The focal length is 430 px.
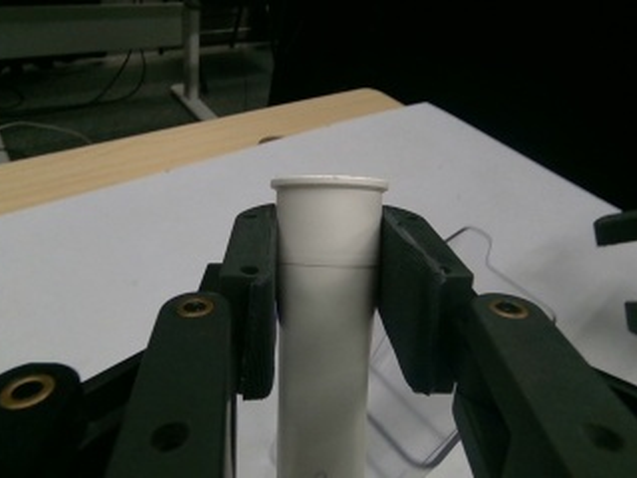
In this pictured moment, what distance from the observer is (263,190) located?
0.39 metres

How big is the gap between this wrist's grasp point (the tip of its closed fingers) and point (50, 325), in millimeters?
224

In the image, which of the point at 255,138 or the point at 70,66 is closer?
the point at 255,138

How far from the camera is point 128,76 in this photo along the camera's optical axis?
5.952 feet

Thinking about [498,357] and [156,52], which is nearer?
[498,357]

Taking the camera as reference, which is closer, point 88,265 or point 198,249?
point 88,265

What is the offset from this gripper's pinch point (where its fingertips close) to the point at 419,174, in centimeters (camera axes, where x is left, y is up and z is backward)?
(-10.3, 7.1, -35.7)

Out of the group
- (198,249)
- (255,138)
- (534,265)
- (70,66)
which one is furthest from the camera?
(70,66)

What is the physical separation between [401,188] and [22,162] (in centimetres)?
36.3

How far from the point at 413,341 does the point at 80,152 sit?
1.402 ft

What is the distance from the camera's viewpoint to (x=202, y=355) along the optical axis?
61 mm

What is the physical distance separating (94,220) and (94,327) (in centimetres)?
10.1

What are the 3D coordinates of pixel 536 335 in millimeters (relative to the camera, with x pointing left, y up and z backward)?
(-33, -15, -68)

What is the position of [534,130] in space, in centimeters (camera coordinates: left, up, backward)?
(-42.0, 21.2, -86.0)

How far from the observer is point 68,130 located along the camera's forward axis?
1449 millimetres

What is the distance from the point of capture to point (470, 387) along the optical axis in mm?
75

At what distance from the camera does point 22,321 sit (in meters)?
0.25

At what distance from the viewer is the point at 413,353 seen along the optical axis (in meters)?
0.09

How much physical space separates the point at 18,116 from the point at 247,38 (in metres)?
1.30

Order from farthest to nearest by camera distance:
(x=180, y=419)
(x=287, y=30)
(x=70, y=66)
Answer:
(x=70, y=66)
(x=287, y=30)
(x=180, y=419)

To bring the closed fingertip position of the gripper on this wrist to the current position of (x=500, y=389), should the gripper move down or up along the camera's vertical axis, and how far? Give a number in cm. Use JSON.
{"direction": "down", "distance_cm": 1.9}

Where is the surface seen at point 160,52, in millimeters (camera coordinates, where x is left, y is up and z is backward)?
(768, 903, -2049)

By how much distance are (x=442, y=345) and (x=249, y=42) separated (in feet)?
8.44

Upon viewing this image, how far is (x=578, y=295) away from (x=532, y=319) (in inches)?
13.97

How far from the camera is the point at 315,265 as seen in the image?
96mm

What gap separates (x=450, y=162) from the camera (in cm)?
50.3

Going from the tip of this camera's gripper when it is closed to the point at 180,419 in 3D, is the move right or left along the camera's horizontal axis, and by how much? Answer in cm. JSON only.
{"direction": "left", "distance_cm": 2.0}
